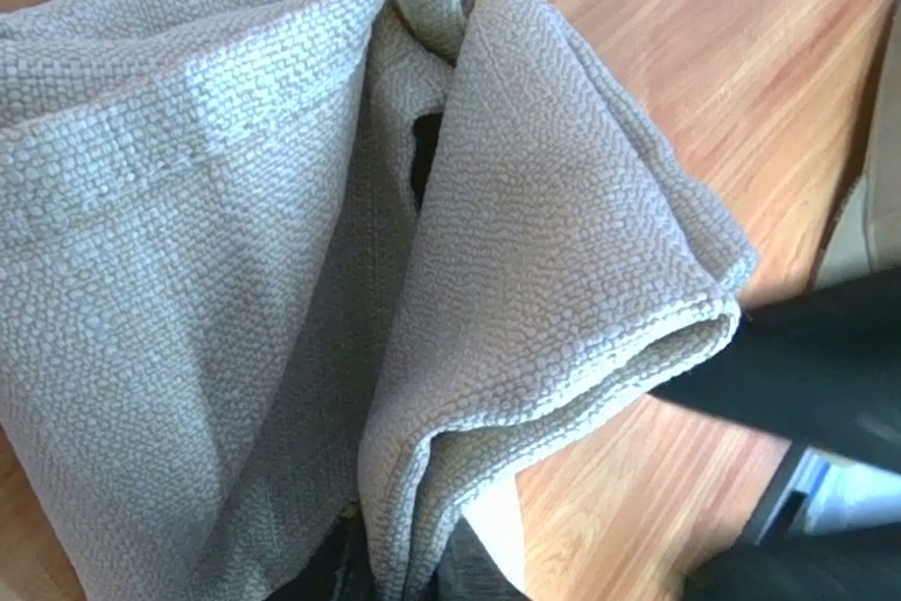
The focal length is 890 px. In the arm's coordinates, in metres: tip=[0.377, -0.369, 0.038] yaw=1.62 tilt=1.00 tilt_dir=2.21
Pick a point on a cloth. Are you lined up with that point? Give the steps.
Cloth: pixel (264, 344)
Where the gripper would land if it went straight down: (292, 486)
Gap right in the picture ≈ -0.024 m
Gap up in the picture ≈ 0.037 m
Picture right, in the arm's axes = (cos(yaw), sin(yaw)) = (cos(1.62), sin(1.62)) = (-0.049, 0.999)
Picture up, in the arm's axes = (-sin(yaw), cos(yaw)) = (-0.999, -0.049)
Move = gap right * picture right + gap up * picture up = -0.024 * (-0.049, 0.999) + 0.037 * (-0.999, -0.049) = (-0.036, -0.026) m
Target = tip + move = (0.377, -0.369) + (-0.036, -0.026) = (0.341, -0.395) m
Length of the move = sqrt((-0.036)^2 + (-0.026)^2) = 0.044 m
Lined up (within 0.02 m)? 0.044 >= 0.02, so no
